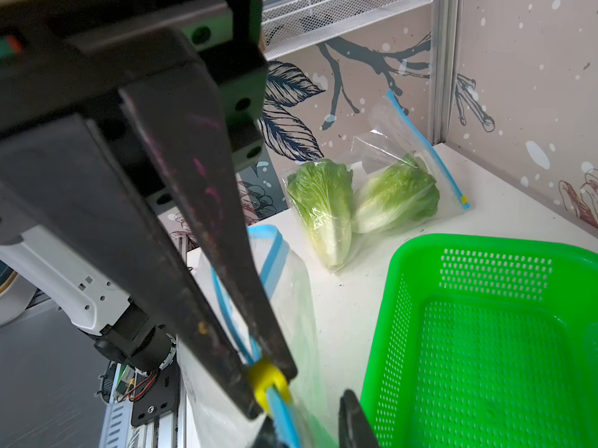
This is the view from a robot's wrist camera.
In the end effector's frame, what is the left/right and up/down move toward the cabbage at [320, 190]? right: 0.4 inches, down: 2.8 inches
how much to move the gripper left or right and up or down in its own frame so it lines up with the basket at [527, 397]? right: 10.3 inches, down: 9.1 inches
